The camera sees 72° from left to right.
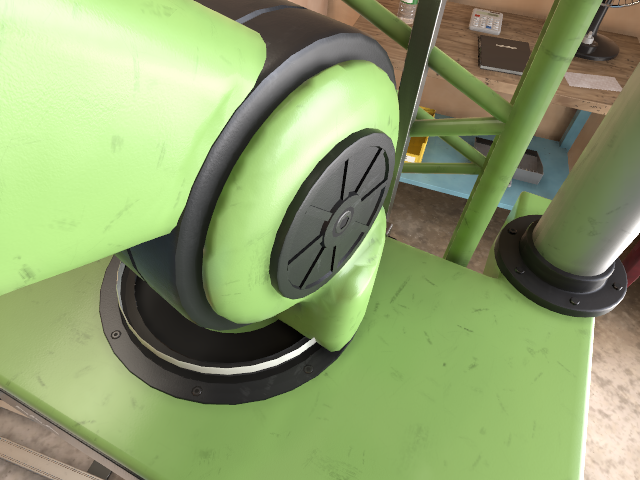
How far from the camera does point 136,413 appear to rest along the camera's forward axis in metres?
0.23

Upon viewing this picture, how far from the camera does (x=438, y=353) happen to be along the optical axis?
0.869ft

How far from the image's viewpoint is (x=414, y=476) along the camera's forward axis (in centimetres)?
21.9

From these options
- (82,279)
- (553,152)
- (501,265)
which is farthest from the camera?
(553,152)

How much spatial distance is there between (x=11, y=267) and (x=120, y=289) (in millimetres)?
183

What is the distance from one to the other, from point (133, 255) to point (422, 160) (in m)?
1.59

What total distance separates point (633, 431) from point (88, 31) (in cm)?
172.9

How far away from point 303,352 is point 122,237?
0.527 ft

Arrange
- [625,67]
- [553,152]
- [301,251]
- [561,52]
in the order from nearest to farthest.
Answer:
[301,251] < [561,52] < [625,67] < [553,152]

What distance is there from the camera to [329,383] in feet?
0.81

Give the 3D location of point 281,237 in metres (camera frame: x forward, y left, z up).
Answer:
(0.154, 0.014, 0.001)

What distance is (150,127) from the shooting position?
0.11 meters

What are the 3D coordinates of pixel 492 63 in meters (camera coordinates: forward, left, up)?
(1.248, -0.492, 0.503)

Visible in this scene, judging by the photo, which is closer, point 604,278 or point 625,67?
point 604,278

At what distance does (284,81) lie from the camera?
0.455 ft

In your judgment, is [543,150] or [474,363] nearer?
[474,363]

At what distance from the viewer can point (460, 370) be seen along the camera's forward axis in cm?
25.9

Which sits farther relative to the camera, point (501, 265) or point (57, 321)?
point (501, 265)

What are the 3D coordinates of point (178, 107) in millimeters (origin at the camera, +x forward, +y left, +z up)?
(112, 36, 34)

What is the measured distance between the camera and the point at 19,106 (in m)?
0.08

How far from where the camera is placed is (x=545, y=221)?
0.29m

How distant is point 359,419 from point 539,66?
204 mm

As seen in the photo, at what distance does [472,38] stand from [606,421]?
1.27 m
